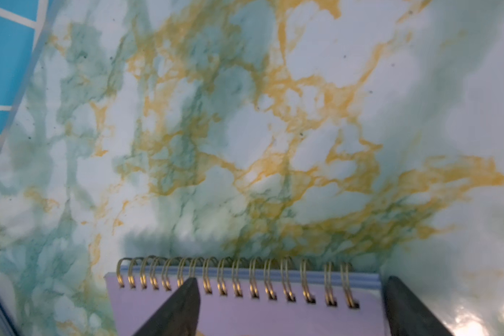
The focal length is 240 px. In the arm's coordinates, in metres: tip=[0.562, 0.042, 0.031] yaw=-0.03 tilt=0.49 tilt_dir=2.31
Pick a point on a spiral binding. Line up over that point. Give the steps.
Spiral binding: at (236, 278)
Going straight down, the gripper lands at: (291, 283)
Gap right in the image ≈ -0.026 m
Gap up in the image ≈ -0.003 m
Image right, in the arm's axes = (cos(yaw), sin(yaw)) = (cos(-0.03), sin(-0.03)) = (1.000, -0.030)
Image up, in the arm's axes = (-sin(yaw), cos(yaw)) = (0.030, 1.000)
Move = gap right × image right + gap up × image up = -0.026 × (1.000, -0.030) + (-0.003) × (0.030, 1.000) = (-0.026, -0.002) m
New position = tip + move = (0.562, 0.042) + (-0.026, -0.002) = (0.536, 0.040) m
Length of the move = √((-0.026)² + (-0.002)²) = 0.026 m
Already lined up (within 0.02 m)? 0.026 ≥ 0.02, so no
